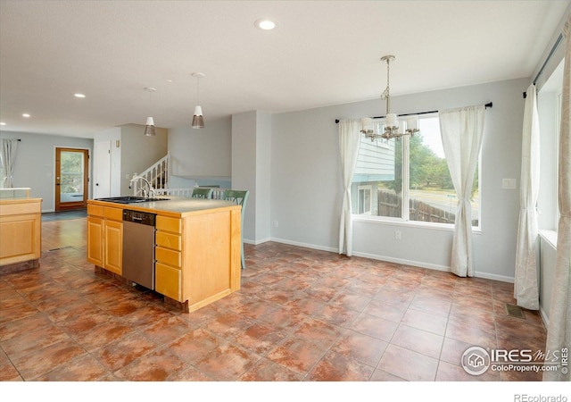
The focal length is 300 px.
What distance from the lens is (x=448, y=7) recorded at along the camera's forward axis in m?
2.09

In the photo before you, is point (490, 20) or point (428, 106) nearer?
point (490, 20)

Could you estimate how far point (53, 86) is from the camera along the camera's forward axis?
3.98 meters

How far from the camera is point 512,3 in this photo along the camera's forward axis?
204 centimetres

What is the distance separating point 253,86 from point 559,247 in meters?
3.45

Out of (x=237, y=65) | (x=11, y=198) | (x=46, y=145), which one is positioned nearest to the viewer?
(x=237, y=65)

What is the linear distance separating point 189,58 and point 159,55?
0.29 meters

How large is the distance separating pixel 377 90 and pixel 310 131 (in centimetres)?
142

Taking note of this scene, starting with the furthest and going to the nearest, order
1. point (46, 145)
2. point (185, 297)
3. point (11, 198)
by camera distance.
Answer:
1. point (46, 145)
2. point (11, 198)
3. point (185, 297)

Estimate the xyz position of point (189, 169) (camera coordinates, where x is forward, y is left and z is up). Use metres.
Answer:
(7.29, 2.35, 0.78)

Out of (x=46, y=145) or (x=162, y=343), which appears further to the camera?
(x=46, y=145)

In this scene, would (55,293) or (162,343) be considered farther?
(55,293)

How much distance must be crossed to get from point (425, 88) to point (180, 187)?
20.3 feet

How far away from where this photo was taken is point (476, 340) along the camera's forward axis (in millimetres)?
2316

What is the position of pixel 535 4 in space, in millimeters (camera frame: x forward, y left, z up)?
(2057, -1728, 1352)

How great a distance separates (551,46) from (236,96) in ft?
11.6

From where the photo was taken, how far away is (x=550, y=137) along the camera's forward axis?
3061 mm

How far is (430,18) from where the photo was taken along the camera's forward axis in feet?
7.30

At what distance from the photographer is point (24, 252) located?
3.84 metres

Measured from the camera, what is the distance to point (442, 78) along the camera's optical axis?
354 centimetres

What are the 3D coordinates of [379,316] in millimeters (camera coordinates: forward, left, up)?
(2701, -854, -1048)

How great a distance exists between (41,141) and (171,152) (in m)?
4.64

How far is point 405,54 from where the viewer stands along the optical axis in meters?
2.86
